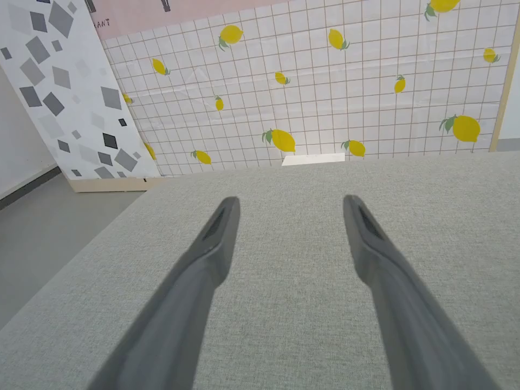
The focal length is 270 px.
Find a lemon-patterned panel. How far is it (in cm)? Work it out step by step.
Position in the image: (316, 82)
Opposite edges: (129, 96), (508, 66)
Span in pixels = sqrt((508 - 129)^2 + (96 - 66)^2) = 380 px
Actual span ≈ 125.6 cm
Distance = focal length * actual span / span in pixels = 270 * 125.6 / 380 = 89.2 cm
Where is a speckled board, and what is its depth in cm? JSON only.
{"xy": [62, 92], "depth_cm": 105.5}
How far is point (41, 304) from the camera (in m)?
0.279
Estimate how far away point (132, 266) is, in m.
0.305
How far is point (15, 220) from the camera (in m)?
1.284
